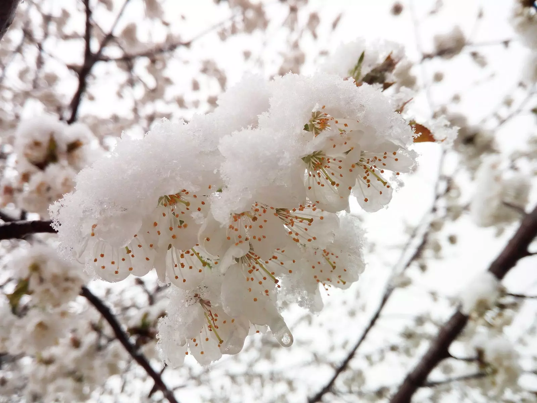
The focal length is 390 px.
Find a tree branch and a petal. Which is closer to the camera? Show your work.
Tree branch: pixel (165, 46), depth ≈ 45.6 cm
Petal: pixel (185, 267), depth ≈ 13.9 cm
Compare the depths: 13.9 < 45.6
Closer: petal
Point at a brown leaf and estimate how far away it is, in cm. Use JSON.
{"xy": [380, 71], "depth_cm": 16.9}
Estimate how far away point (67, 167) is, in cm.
28.3
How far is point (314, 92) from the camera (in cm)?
12.4
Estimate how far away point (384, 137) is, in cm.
12.4
